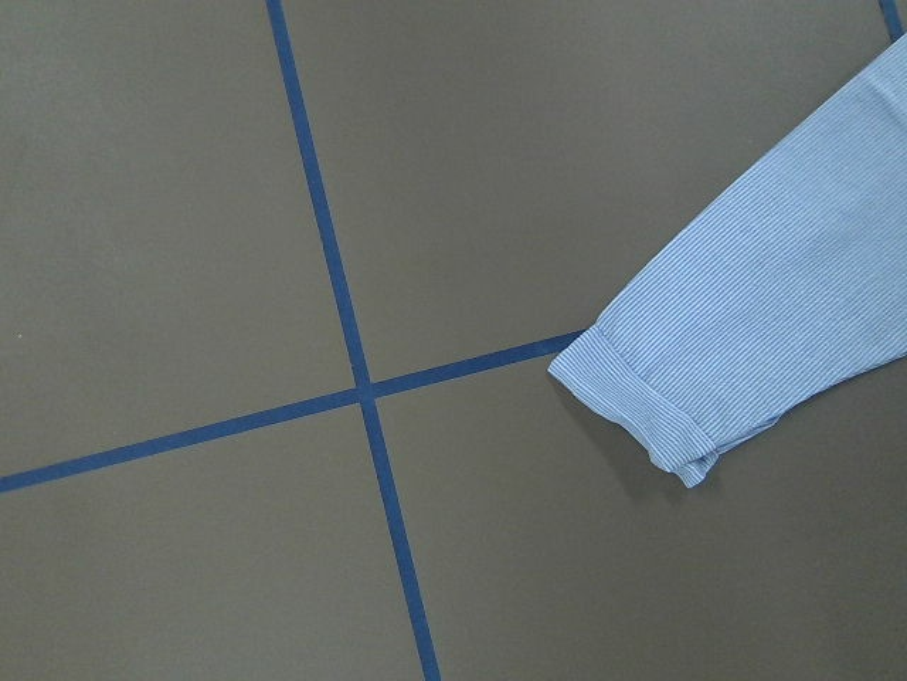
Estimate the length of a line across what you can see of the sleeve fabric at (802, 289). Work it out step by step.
Real span ≈ 14.2 cm
Edges: (720, 196), (871, 368)
Span in pixels = √((871 - 720)² + (368 - 196)²) = 229 px
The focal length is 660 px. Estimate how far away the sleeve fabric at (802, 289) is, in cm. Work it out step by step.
Depth = focal length · real span / span in pixels = 660 · 14.2 / 229 = 40.9 cm
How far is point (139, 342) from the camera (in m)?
0.435
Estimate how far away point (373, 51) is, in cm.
44.5
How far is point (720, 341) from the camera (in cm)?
41.6
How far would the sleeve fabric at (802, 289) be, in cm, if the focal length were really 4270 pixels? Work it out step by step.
Depth = focal length · real span / span in pixels = 4270 · 14.2 / 229 = 264.8 cm
